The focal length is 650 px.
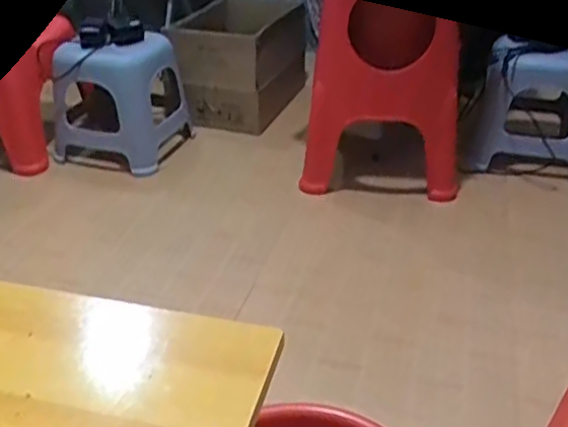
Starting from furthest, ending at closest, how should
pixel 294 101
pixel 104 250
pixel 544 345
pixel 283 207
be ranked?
pixel 294 101 → pixel 283 207 → pixel 104 250 → pixel 544 345

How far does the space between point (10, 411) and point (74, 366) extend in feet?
0.147

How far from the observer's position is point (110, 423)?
14.67 inches

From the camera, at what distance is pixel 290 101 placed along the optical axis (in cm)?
203.6

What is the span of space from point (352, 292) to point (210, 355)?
91.7 centimetres

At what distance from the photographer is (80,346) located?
1.392 ft

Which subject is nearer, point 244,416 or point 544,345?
point 244,416

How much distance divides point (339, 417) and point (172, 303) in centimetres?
52.7

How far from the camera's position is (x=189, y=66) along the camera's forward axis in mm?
1775

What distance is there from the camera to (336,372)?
1111 mm

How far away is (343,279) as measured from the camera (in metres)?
1.337

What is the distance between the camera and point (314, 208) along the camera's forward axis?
1562 millimetres

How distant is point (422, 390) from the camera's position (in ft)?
3.504

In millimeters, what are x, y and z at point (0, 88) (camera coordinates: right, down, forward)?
(-700, -308, 1598)

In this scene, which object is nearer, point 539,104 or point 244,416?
point 244,416

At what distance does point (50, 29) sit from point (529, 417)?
140.7 centimetres

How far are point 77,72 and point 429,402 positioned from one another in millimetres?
1167

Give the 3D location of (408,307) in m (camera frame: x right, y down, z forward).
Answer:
(0.242, 0.183, 1.254)

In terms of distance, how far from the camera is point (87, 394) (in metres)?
0.392

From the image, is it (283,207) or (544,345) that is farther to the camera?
(283,207)

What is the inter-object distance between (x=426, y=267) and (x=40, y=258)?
32.81 inches

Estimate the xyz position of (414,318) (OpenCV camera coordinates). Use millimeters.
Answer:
(246, 199, 1216)

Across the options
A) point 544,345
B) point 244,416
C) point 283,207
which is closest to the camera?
point 244,416
